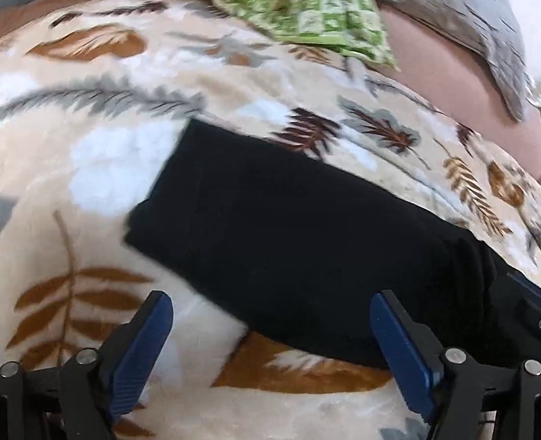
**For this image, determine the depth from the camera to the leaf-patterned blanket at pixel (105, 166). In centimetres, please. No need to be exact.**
Measured from the camera, the leaf-patterned blanket at pixel (105, 166) is 19 cm away.

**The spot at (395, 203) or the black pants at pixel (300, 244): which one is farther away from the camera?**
Comparing the spot at (395, 203) with the black pants at pixel (300, 244), the object at greater depth is the spot at (395, 203).

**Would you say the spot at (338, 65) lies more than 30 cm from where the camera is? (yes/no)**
Yes

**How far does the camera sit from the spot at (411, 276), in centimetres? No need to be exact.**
The spot at (411, 276) lies at roughly 21 cm from the camera.

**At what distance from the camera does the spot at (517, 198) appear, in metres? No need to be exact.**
The distance from the camera to the spot at (517, 198) is 0.44 m.

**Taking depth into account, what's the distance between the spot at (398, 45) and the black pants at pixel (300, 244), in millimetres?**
The direct distance between the spot at (398, 45) and the black pants at pixel (300, 244) works out to 593 mm.

